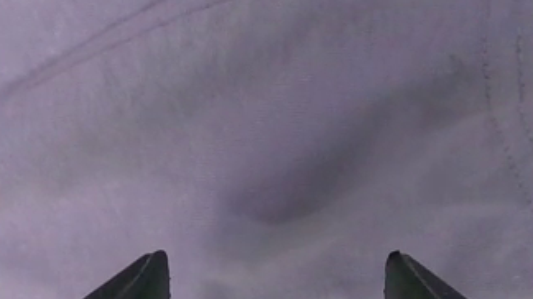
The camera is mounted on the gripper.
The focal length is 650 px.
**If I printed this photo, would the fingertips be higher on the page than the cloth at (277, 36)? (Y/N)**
N

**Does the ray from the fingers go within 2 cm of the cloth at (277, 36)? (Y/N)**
N

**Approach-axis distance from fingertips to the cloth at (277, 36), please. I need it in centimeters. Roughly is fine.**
4 cm

